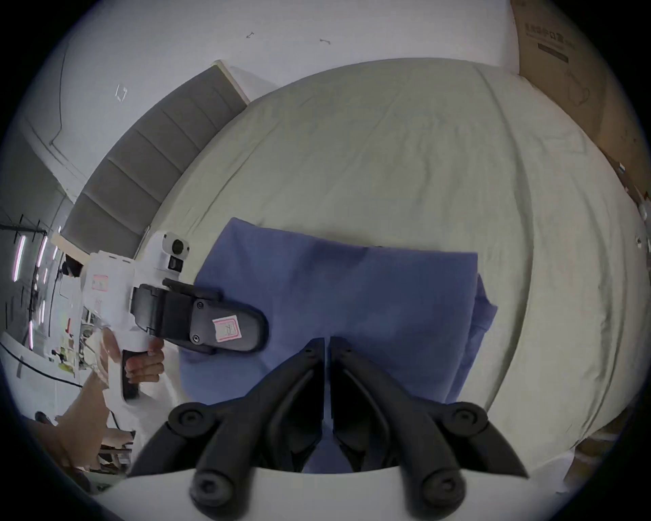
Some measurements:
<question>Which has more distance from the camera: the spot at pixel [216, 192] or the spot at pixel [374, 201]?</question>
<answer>the spot at pixel [216, 192]</answer>
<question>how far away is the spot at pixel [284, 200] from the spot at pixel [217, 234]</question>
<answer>4.9 inches</answer>
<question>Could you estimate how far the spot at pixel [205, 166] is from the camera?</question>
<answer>19.3 inches</answer>
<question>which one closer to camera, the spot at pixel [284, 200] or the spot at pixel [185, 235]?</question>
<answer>the spot at pixel [284, 200]</answer>
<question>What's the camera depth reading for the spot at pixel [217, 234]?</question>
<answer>10.6 inches</answer>
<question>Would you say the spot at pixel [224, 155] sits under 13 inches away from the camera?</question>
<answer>nope</answer>
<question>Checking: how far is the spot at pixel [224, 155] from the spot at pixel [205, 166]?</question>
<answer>4.0 inches</answer>
